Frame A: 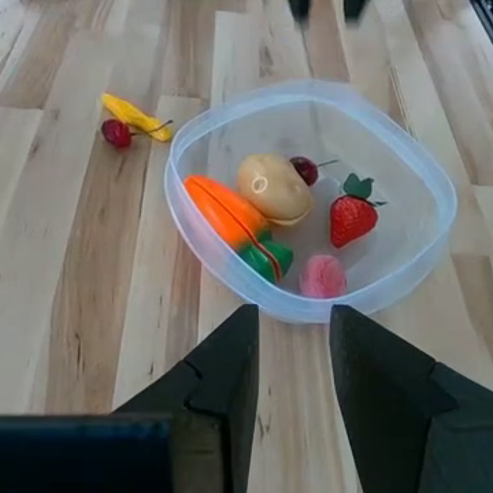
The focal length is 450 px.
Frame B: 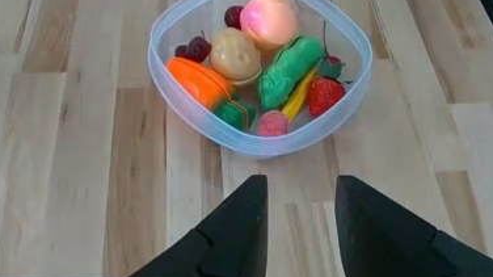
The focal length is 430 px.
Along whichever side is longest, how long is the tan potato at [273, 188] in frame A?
About 5.9 cm
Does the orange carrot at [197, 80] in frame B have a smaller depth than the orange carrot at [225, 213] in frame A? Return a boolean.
False
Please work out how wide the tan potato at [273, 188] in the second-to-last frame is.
About 3.9 cm
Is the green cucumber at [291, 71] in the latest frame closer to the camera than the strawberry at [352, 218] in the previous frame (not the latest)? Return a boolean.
False
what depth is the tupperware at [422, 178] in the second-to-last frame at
About 35.0 cm
